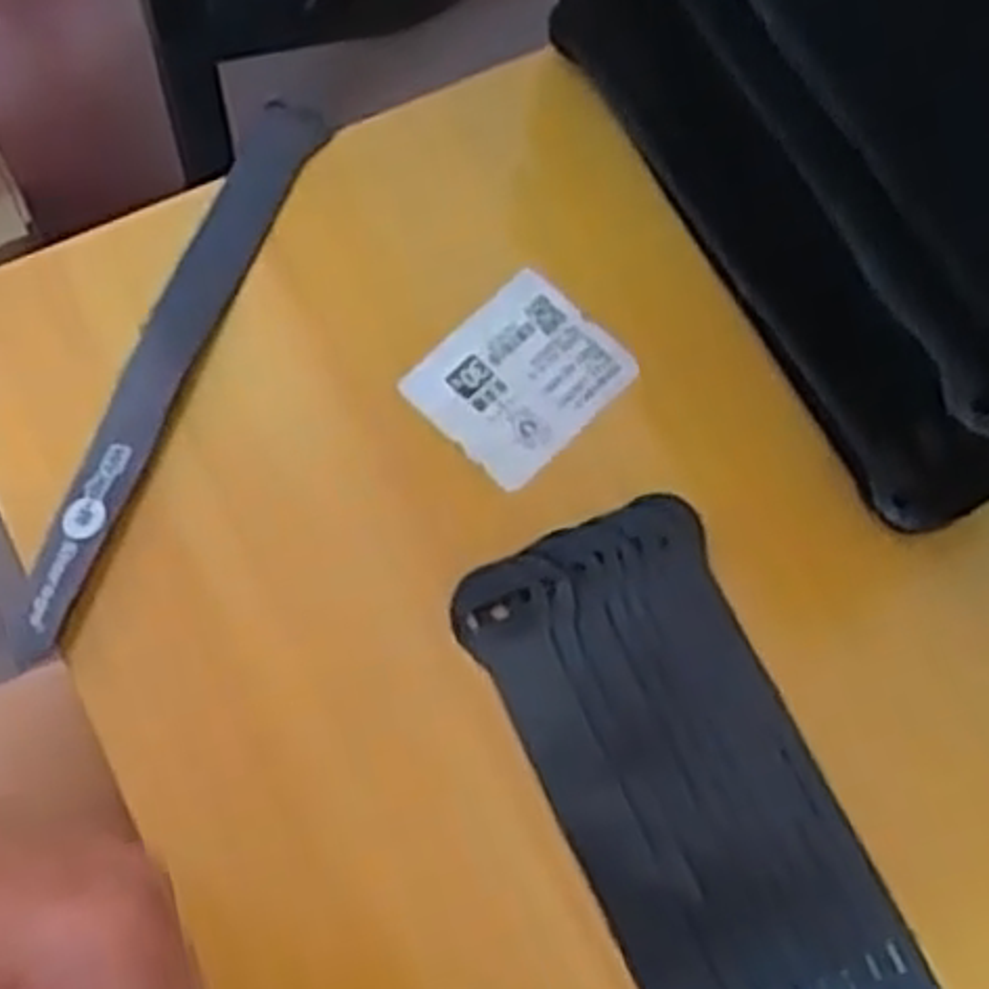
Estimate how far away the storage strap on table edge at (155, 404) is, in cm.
40.0
